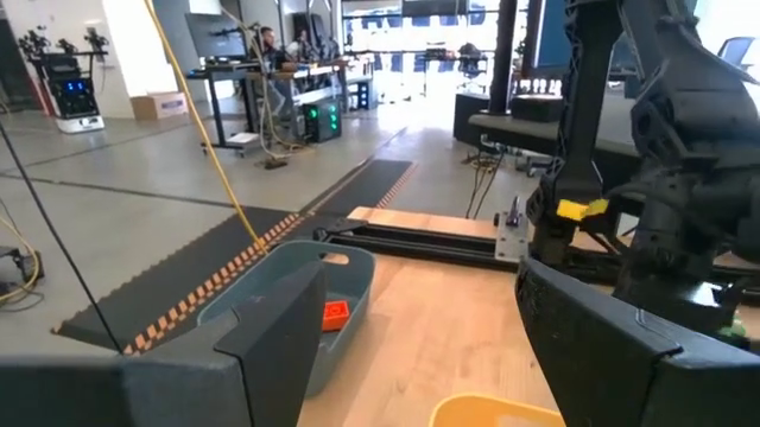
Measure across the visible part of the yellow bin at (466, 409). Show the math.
Physical span: about 9.2 cm
Edges: (434, 410), (551, 410)
Span in the image = 551 - 434 = 117 px
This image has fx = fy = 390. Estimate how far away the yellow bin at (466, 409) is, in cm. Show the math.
Distance = focal length * physical span / span in the image = 390 * 9.2 / 117 = 30.7 cm
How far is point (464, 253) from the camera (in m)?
0.639
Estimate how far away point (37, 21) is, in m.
4.726
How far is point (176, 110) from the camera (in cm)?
563.9
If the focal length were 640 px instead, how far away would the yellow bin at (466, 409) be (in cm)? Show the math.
Distance = focal length * physical span / span in the image = 640 * 9.2 / 117 = 50.3 cm
